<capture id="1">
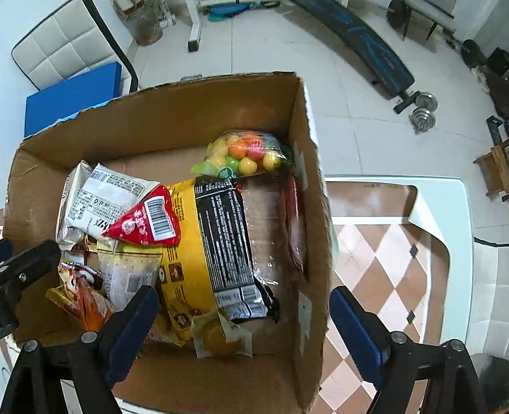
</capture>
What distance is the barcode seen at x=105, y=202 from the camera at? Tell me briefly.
Approximately 21.6 centimeters.
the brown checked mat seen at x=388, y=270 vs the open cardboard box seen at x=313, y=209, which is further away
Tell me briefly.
Probably the brown checked mat.
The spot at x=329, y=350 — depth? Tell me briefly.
Close to 22.9 centimeters.
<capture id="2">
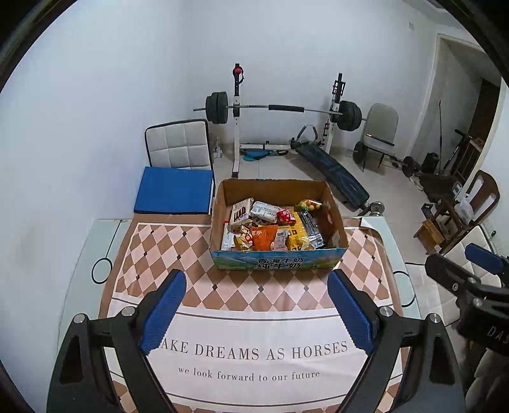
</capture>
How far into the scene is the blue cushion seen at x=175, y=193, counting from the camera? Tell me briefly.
It's roughly 98.1 centimeters from the lens.
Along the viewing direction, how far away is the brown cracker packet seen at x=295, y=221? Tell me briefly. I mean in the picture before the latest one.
About 19.4 centimeters from the camera.
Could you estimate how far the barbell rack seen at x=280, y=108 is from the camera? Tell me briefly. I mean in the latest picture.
I'd estimate 154.8 centimeters.
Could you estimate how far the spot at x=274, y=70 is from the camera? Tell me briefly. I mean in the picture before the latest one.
It's roughly 114.4 centimeters from the lens.
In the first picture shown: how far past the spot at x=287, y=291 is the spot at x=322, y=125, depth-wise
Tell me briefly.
84.6 centimeters farther.
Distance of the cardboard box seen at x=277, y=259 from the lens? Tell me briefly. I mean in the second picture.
Its depth is about 44.1 centimeters.
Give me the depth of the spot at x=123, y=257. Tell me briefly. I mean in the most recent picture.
Maybe 49.5 centimeters.
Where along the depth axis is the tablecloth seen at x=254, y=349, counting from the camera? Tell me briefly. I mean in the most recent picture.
Approximately 34.7 centimeters.
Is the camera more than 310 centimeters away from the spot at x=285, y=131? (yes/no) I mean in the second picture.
No.
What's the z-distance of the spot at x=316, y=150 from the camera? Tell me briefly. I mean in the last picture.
It's 192.3 centimeters away.
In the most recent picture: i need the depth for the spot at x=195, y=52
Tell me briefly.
129.5 centimeters or so.
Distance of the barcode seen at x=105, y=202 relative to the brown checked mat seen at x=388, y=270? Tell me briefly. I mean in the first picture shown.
It comes to 33.2 centimeters.
